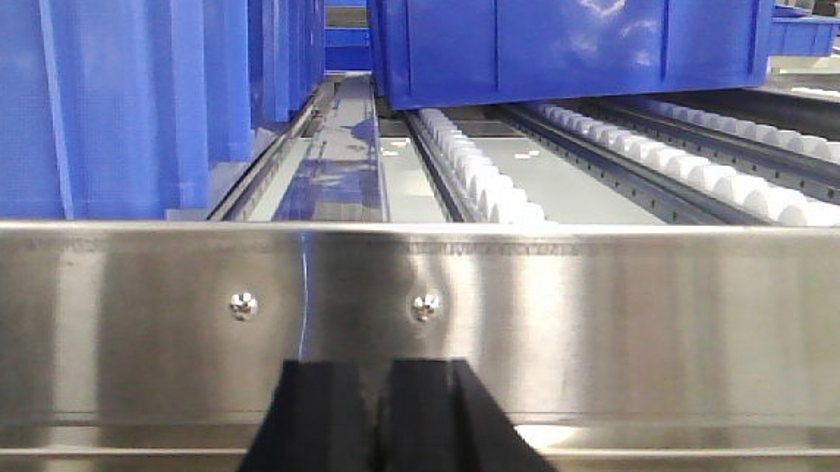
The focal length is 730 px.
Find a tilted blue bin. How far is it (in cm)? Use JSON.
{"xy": [578, 9], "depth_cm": 81.1}
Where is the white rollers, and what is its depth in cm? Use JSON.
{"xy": [487, 176], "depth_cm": 44.1}
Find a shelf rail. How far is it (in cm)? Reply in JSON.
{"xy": [371, 310], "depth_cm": 23.0}
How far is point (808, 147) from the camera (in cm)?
58.8
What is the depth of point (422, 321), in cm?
23.1
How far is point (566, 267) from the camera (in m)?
0.23
